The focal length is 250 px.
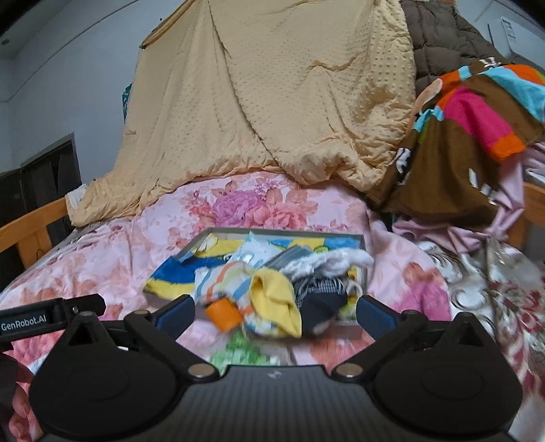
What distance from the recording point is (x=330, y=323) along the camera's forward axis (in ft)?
0.882

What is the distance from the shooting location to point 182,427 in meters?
0.036

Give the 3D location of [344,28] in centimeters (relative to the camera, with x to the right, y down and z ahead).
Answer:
(25.8, -78.2, 69.0)

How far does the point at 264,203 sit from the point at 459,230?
0.436 metres

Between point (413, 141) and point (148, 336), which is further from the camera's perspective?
point (413, 141)

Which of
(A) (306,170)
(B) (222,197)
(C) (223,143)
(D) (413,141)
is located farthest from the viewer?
(C) (223,143)

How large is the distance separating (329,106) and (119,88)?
1.141 meters

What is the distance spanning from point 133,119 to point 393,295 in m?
1.189

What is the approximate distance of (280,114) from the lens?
75.0cm

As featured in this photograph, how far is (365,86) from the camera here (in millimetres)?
578

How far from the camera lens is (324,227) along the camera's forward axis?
0.567 meters

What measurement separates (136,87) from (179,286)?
1.070 metres

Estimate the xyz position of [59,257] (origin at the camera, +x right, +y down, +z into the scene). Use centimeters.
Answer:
(-51.0, 5.2, 42.9)

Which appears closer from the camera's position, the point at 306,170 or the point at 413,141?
the point at 413,141

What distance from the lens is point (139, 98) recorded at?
0.927m

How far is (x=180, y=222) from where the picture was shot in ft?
2.005

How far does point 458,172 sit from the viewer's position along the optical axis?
1.016ft

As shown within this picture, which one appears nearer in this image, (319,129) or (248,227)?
(248,227)

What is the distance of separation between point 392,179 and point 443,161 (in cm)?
13.0

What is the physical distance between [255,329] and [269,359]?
0.043 metres

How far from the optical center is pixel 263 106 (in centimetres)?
75.9

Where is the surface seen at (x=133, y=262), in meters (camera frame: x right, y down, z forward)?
(-0.319, 0.062, 0.498)

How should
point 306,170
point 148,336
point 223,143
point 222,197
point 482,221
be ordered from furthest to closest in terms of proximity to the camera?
point 223,143 > point 222,197 > point 306,170 > point 482,221 > point 148,336
